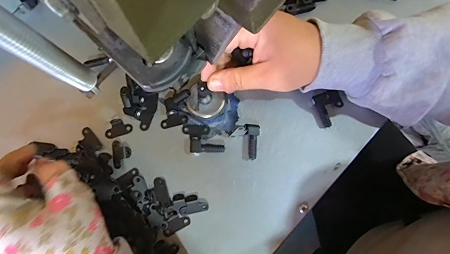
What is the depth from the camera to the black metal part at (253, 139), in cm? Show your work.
Edge pixels: (250, 124), (255, 159)
True span parallel to the image plane ~ 3.7 cm
Span in pixels = sqrt((255 - 250)**2 + (159 - 124)**2) = 35 px
Focal length ~ 310 px
Depth = focal length * true span / span in pixels = 310 * 3.7 / 35 = 32.8 cm
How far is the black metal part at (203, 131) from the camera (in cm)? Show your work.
Edge pixels: (183, 125), (224, 151)
True span parallel to the image plane ~ 5.1 cm
Span in pixels = sqrt((224 - 183)**2 + (151 - 125)**2) = 49 px
Depth = focal length * true span / span in pixels = 310 * 5.1 / 49 = 32.3 cm
